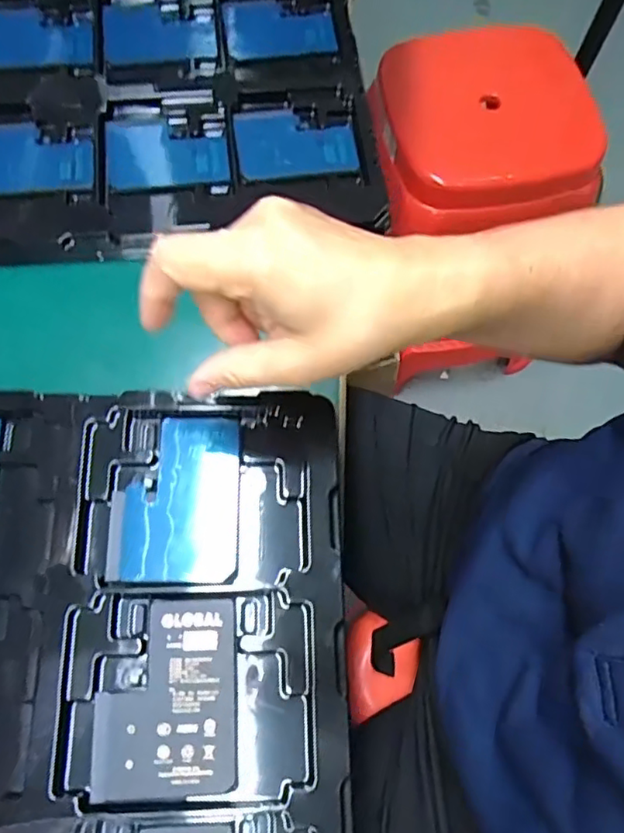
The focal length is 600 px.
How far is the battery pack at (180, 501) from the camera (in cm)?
32.2
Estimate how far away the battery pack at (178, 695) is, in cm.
28.9
